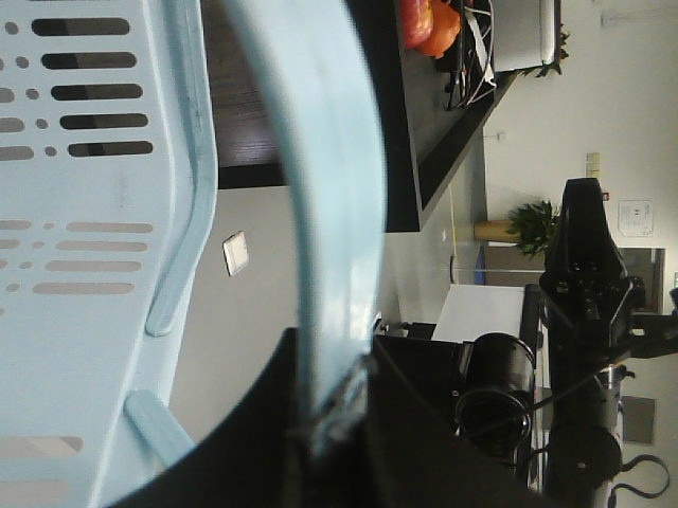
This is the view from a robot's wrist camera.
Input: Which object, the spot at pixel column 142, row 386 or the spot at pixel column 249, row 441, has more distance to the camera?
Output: The spot at pixel column 142, row 386.
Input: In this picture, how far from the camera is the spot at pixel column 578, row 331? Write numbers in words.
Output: Thirty-nine centimetres.
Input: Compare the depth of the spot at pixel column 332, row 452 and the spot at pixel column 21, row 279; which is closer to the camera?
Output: The spot at pixel column 332, row 452.
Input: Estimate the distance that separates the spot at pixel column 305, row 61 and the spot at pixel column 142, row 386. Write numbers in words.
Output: Eighteen centimetres.
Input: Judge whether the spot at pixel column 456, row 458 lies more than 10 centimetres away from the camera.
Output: No.
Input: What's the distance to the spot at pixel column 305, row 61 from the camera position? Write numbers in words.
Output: Eight centimetres.
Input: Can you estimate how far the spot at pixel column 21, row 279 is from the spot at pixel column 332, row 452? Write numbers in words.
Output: Twenty-two centimetres.
